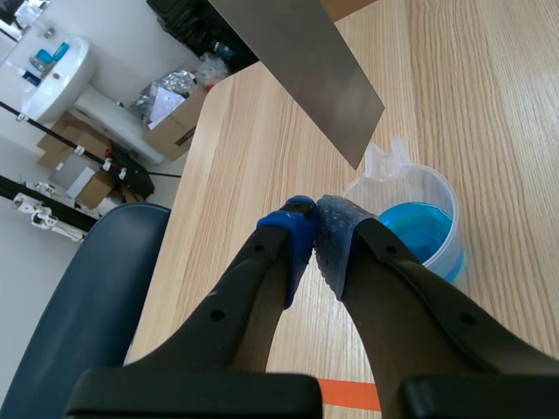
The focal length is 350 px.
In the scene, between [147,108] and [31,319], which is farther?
[147,108]

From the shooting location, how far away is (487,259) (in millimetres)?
279

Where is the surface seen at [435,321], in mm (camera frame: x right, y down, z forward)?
(29, 20, 66)

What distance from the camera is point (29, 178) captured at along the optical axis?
1961 millimetres

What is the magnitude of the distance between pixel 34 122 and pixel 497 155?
1.789 metres

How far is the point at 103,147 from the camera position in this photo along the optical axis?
215.0cm

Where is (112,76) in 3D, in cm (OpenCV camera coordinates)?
(-108.9, -89.4, 218.0)

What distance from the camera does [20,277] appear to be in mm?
1374

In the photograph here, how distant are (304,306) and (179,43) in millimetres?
2395

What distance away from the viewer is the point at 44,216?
4.889ft

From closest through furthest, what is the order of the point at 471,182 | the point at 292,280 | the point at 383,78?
the point at 292,280 < the point at 471,182 < the point at 383,78

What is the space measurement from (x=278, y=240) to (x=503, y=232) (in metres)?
0.260

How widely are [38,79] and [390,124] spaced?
236.6 centimetres

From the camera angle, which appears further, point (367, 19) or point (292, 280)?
point (367, 19)

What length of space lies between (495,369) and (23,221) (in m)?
1.985

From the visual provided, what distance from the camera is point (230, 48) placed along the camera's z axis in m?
2.118

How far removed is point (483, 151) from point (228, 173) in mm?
348

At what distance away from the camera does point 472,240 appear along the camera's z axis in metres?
0.292

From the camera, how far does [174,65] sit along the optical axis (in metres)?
2.320

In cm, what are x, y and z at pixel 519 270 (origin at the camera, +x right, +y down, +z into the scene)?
(18.3, 4.2, 26.3)

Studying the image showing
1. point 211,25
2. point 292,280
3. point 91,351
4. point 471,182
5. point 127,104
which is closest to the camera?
point 292,280

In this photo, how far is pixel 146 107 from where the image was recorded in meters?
2.180

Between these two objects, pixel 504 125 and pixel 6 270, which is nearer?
pixel 504 125
